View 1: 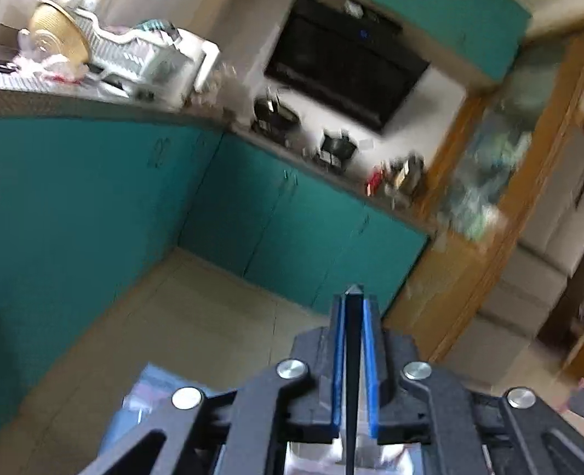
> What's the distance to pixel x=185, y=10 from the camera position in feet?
4.8 ft
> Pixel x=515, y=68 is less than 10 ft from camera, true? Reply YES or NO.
YES
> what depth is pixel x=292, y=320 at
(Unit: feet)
5.9 ft
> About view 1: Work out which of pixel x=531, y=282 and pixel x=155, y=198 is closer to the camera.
Pixel x=155, y=198
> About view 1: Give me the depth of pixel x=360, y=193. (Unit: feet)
5.7 ft
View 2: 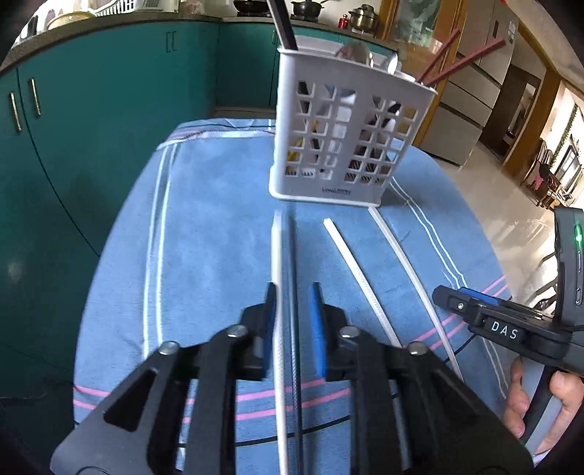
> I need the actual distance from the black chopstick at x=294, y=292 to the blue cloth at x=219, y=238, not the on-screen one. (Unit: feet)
0.3 ft
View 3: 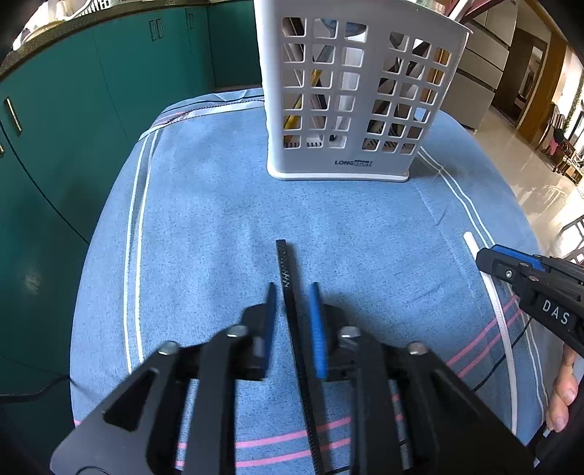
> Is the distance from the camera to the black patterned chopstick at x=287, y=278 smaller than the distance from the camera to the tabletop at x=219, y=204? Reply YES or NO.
YES
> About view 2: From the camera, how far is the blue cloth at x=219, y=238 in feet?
0.7 ft
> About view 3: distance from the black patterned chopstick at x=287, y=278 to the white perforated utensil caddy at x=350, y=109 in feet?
0.4 ft
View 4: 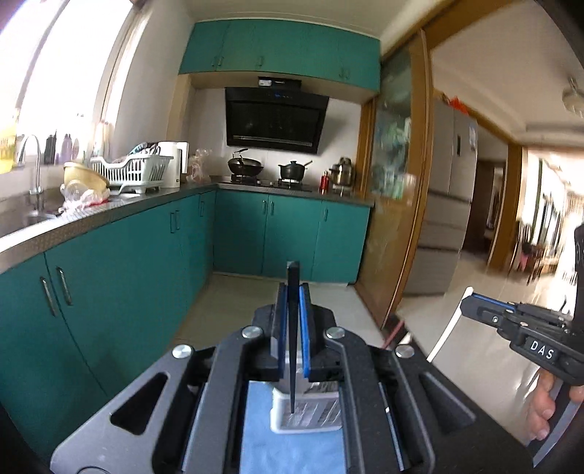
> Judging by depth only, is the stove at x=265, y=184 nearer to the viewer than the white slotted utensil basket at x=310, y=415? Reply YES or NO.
NO
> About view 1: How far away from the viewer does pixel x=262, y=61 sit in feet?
6.6 ft
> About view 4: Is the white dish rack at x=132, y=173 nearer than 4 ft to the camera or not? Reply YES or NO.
YES
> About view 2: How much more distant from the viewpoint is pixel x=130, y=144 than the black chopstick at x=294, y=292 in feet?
1.3 ft
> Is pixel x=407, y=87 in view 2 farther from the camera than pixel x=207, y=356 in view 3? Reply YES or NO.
YES
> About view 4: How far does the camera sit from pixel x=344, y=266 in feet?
6.2 ft
